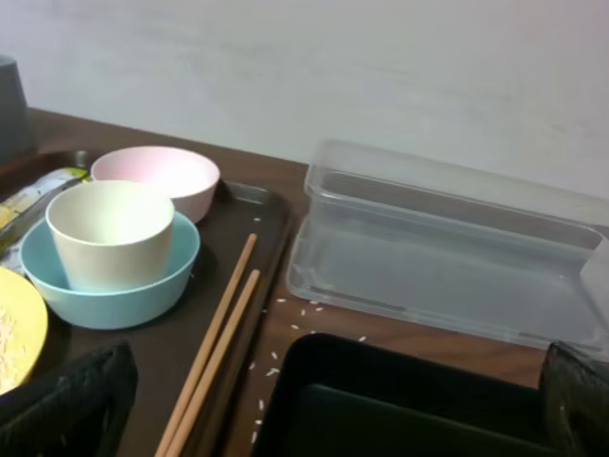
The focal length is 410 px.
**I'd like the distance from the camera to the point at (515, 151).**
562 mm.

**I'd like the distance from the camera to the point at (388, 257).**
403 mm.

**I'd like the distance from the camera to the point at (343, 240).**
355 mm.

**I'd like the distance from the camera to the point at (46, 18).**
577 mm.

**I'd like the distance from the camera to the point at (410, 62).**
528 mm.

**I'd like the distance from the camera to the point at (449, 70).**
525 mm.

